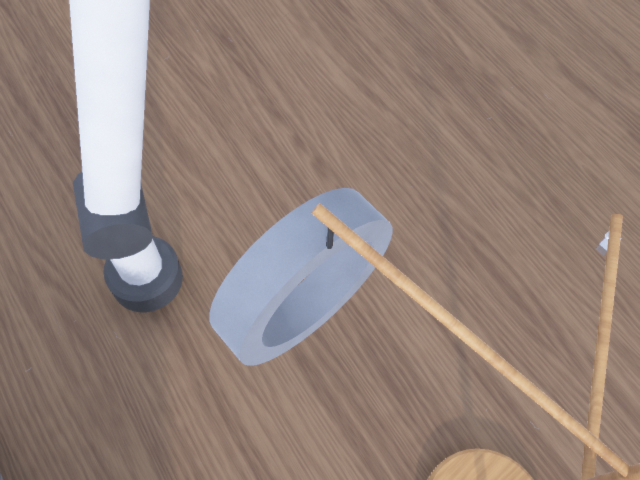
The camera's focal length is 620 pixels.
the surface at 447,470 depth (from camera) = 20 inches
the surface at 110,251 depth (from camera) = 19 inches
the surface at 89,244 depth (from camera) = 18 inches
